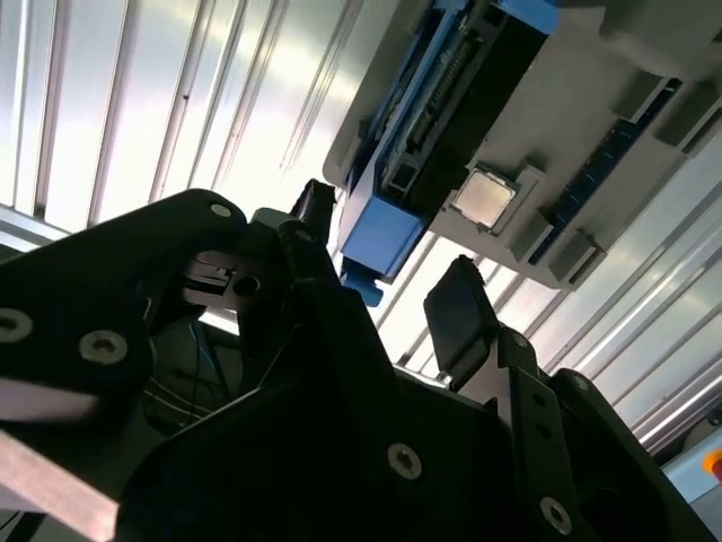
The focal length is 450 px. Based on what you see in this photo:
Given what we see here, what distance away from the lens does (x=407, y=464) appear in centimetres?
6.6

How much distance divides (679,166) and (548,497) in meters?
0.322

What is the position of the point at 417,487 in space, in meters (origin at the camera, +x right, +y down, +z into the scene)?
(0.008, 0.030, 0.061)

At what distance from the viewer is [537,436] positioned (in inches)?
3.24

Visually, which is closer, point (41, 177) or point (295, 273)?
point (295, 273)

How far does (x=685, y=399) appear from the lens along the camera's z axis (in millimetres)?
414

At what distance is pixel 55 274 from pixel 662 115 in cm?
33.2

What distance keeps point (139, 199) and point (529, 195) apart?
284 mm

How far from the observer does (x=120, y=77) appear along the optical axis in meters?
0.292

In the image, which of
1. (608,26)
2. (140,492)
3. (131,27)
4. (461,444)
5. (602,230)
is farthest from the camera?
(602,230)

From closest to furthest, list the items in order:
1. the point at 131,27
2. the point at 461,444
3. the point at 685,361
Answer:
the point at 461,444 < the point at 131,27 < the point at 685,361

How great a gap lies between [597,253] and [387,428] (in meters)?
0.292

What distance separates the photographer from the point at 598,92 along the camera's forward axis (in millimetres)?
275

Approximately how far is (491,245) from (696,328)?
0.203m

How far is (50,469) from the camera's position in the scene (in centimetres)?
5.5

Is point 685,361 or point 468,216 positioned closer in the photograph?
point 468,216

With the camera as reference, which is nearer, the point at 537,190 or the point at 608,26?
the point at 608,26

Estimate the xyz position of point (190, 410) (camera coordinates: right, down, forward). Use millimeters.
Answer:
(-590, 494, 1556)

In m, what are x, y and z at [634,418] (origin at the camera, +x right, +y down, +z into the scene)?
(0.267, 0.145, 0.429)

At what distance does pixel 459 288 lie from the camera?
14.1 centimetres

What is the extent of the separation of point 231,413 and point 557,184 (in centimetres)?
29.6

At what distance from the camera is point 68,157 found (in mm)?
321

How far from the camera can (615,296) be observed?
0.362m
